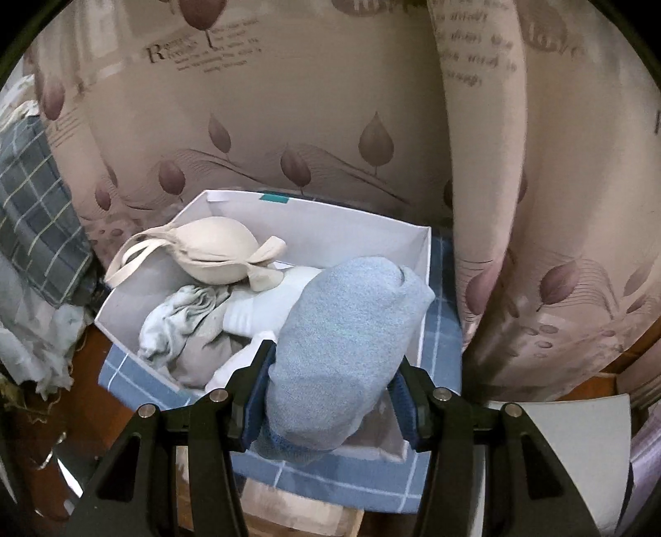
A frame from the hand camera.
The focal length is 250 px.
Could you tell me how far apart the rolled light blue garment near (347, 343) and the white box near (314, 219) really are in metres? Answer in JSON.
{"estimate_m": 0.225}
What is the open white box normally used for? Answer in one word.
Storage
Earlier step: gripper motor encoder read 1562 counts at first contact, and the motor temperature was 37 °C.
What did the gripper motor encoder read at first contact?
1562 counts
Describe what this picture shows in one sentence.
A black gripper holds a rolled light blue fabric item over a white open box containing a beige bra and other clothing, with a leaf-patterned curtain behind.
